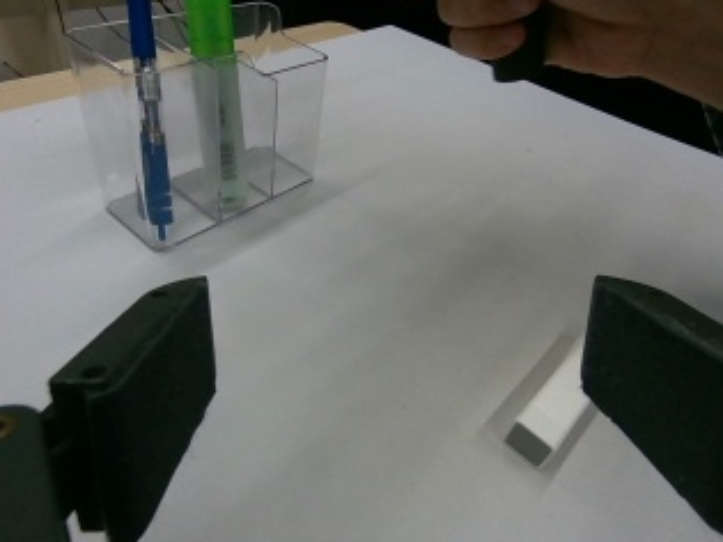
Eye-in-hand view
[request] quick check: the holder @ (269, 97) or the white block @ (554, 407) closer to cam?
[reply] That would be the white block.
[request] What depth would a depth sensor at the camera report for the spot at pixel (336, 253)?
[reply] It's 30cm away.
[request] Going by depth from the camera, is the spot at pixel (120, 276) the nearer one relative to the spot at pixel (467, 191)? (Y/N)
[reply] Y.
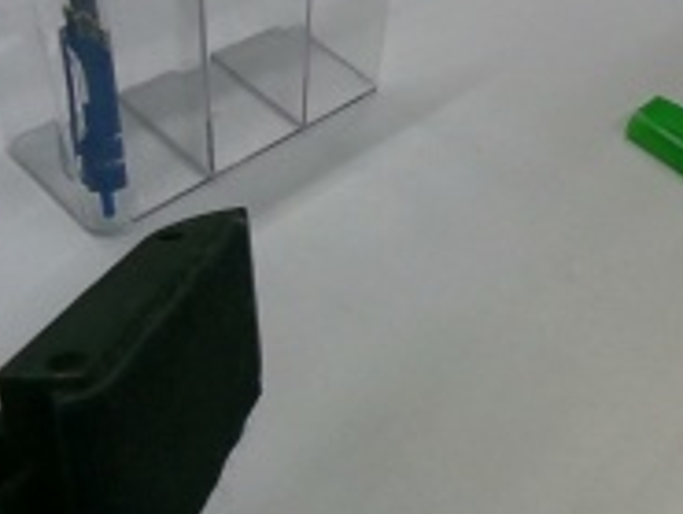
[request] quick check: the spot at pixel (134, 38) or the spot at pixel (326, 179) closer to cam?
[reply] That would be the spot at pixel (134, 38).
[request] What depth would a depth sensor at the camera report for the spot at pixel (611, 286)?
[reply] It's 27cm away.
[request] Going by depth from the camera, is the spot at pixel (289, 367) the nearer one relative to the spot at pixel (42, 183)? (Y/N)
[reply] Y.
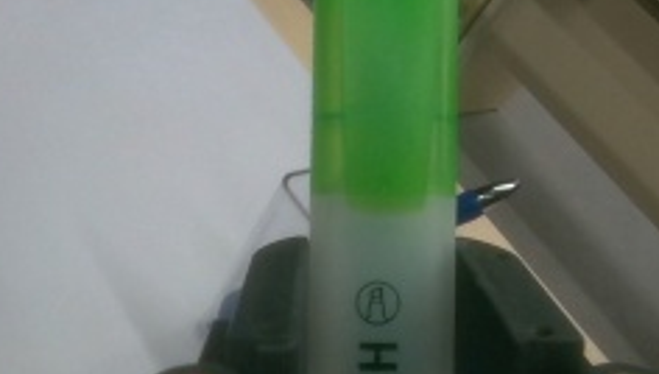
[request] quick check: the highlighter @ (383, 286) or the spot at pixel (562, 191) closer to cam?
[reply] That would be the highlighter @ (383, 286).
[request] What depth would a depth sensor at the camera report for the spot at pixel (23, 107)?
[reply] It's 32cm away.
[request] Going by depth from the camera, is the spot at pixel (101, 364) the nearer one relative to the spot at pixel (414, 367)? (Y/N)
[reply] N.
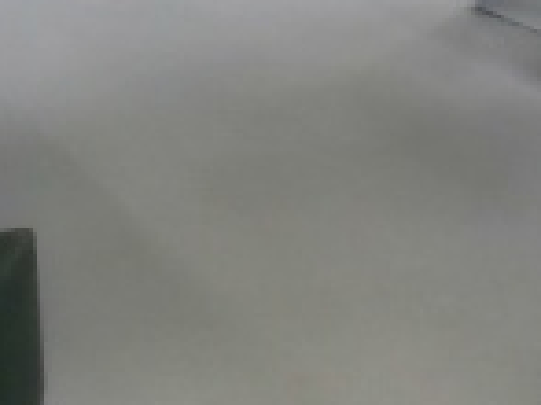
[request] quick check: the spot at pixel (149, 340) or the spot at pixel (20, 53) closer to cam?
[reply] That would be the spot at pixel (149, 340).
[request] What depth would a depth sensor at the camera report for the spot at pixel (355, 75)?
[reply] It's 31cm away.
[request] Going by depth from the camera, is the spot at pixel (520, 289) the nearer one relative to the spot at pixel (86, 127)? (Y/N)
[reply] Y.
